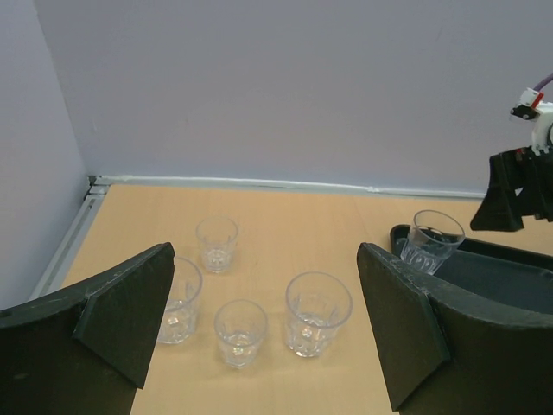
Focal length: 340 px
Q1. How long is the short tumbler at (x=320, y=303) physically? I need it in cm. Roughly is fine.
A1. Around 11 centimeters, longest side.

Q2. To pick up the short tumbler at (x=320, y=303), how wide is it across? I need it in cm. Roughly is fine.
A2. It measures about 8 centimeters.

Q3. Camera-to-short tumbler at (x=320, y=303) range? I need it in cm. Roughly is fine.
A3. Somewhere near 46 centimeters.

